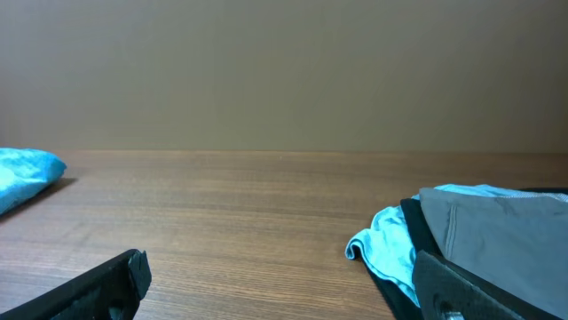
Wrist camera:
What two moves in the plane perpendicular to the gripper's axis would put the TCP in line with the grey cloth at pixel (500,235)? The gripper should go 246 millimetres to the right and 140 millimetres down.
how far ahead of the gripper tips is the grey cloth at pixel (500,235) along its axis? Something like 187 millimetres.
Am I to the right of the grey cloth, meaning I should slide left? no
